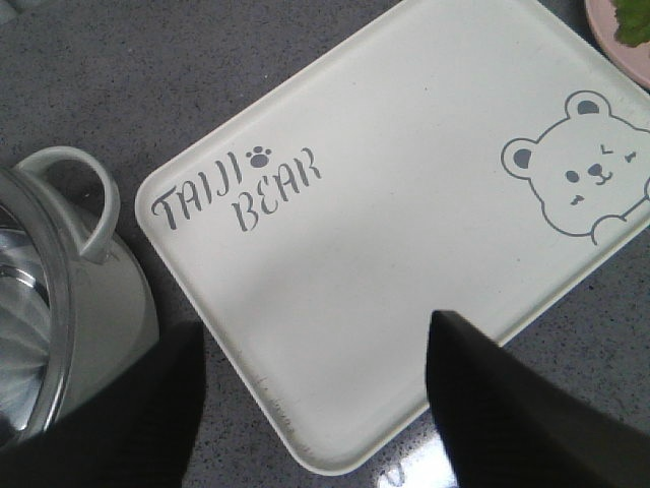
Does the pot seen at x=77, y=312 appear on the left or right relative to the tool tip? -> left
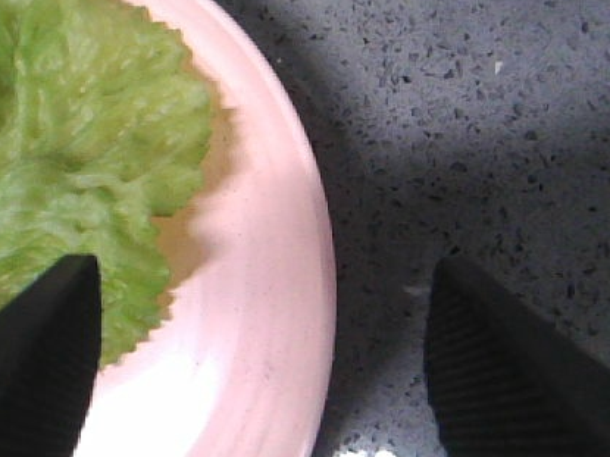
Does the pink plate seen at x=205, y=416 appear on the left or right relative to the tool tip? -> left
